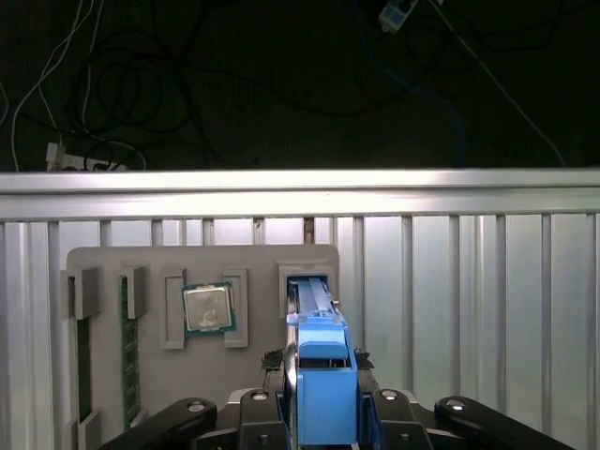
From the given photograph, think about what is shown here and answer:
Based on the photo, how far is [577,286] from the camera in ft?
1.008

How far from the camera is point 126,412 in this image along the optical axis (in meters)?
0.259

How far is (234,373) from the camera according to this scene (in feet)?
0.926

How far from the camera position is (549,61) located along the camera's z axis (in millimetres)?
1145

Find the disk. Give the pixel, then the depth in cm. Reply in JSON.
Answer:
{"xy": [323, 398], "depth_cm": 12.5}

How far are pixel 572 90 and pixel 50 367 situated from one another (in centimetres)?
147.0

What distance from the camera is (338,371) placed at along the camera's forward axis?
0.416 ft

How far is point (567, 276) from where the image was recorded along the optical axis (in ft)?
1.006

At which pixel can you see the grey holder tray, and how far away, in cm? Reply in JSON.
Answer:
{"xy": [202, 267], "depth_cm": 27.8}

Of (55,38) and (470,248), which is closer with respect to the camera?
(470,248)

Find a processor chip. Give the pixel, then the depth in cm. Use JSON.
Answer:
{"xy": [207, 307], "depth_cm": 26.9}

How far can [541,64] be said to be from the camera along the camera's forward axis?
1.144 metres

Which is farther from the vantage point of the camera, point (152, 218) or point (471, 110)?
point (471, 110)

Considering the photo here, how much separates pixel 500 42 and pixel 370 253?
1.170 m

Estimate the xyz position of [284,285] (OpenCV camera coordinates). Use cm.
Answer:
(-1.1, 3.9, 26.0)

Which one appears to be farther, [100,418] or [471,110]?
[471,110]

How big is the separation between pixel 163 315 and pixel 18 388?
0.130m

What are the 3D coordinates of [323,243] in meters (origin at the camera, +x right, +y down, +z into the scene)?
(0.019, 0.011, 0.294)

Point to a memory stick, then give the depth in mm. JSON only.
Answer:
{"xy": [127, 348], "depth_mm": 262}

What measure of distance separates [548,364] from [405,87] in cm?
98.2

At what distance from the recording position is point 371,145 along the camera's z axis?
1.117 metres
